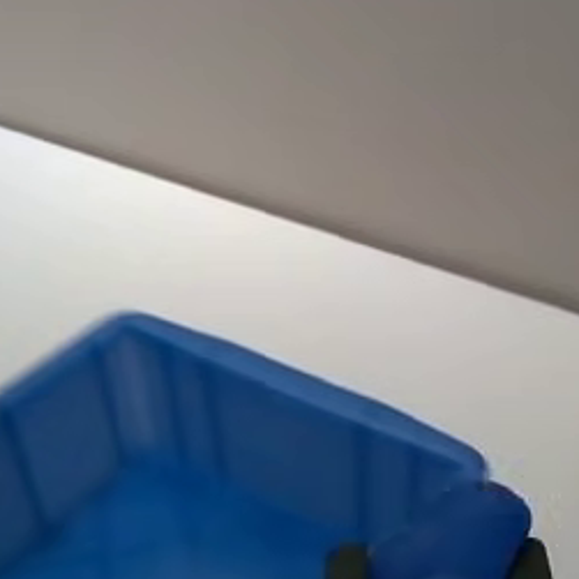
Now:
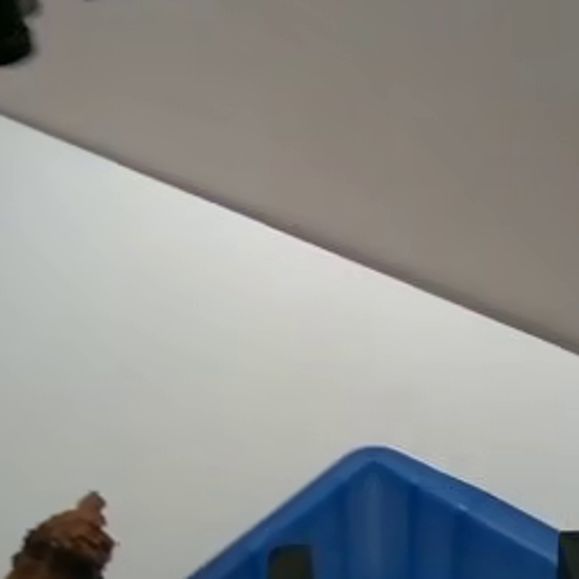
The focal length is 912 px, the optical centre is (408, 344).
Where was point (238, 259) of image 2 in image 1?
[34, 178]
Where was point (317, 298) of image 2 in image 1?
[111, 209]
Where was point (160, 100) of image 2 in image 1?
out of view
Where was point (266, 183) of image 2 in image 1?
[60, 105]
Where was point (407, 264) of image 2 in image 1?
[199, 173]
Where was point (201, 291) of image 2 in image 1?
out of view
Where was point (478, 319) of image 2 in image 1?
[266, 218]
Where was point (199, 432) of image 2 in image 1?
out of view
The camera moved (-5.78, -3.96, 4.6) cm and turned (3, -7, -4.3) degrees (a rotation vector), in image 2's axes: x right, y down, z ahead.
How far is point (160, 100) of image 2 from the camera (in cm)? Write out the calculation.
Match in image 1: out of view, so can't triangulate
Depth by eye ≈ 67.7 cm
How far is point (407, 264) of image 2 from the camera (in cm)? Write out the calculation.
Match in image 1: (199, 173)
Lens distortion: small
Without the rotation = (199, 173) rotated by (-3, 7, 4.3) degrees = (326, 214)
Shift in x = 326 - 407 = -81 px
Pixels from centre = 326 - 408 = -82 px
Depth = (focal length × move right - pixels from centre × move ahead) / shift = (912 × (-5.78) - (-82) × 4.6) / (-81) = (-5271.36 - (-377.2)) / (-81) = -4894.16 / (-81) = 60.4 cm
